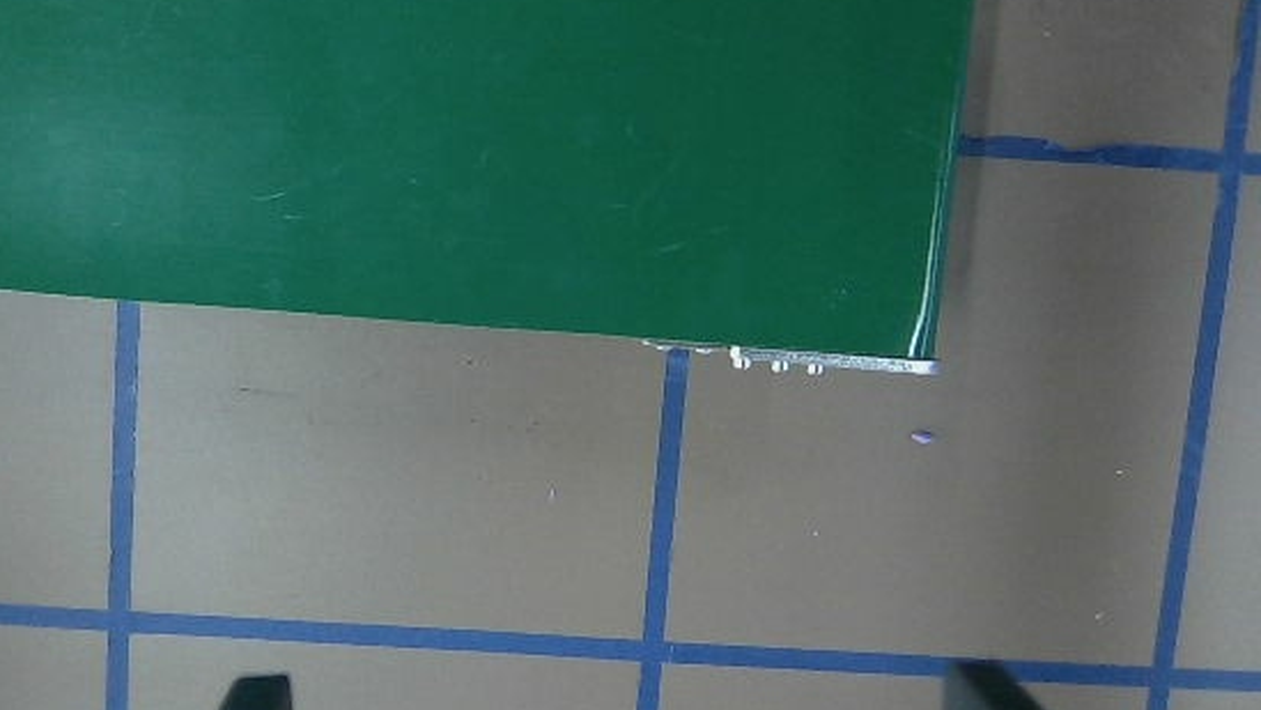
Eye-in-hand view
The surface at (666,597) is zero centimetres above the table.
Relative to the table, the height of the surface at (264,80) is seven centimetres.
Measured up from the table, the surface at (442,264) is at seven centimetres.
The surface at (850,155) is seven centimetres above the table.
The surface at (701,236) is seven centimetres above the table.
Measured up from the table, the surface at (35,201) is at seven centimetres.
